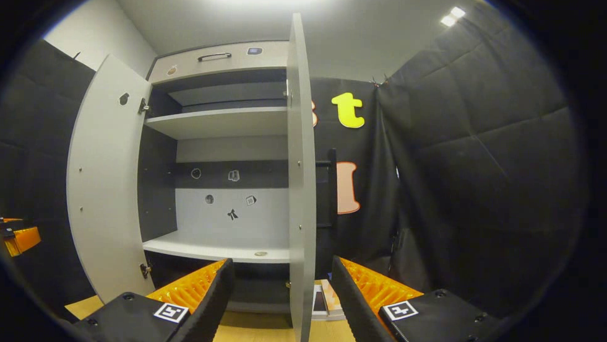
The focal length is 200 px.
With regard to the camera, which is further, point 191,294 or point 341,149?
point 341,149

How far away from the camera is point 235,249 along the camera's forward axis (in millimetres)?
545

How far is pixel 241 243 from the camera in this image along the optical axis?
2.013ft

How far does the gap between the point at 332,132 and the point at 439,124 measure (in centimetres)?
62.3

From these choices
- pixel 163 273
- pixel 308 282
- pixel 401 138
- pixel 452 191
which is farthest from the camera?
pixel 401 138

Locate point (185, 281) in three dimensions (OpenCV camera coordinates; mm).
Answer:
(-73, 80, 91)

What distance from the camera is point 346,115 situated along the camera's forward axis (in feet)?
3.902

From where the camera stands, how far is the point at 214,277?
0.105 meters

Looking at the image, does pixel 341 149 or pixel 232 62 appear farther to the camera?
pixel 341 149

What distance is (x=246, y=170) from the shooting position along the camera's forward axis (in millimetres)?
743

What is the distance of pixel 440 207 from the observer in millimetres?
746

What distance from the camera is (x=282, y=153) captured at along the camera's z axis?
760 millimetres

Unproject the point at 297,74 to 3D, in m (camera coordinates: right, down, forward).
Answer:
(-0.005, -0.165, 0.268)

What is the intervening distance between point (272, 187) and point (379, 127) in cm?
82.6

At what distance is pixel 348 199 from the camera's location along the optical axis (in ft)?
3.583

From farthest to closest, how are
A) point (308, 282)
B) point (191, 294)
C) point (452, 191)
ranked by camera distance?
point (452, 191)
point (308, 282)
point (191, 294)

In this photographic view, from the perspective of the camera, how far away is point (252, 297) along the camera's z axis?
523 millimetres

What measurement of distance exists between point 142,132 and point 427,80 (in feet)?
4.112

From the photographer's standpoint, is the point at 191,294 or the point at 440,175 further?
the point at 440,175

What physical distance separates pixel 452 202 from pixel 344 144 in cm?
70.1

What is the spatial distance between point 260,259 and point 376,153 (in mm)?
940

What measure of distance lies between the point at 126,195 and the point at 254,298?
1.799ft

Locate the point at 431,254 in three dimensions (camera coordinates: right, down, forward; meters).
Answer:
(0.638, 0.445, 0.738)
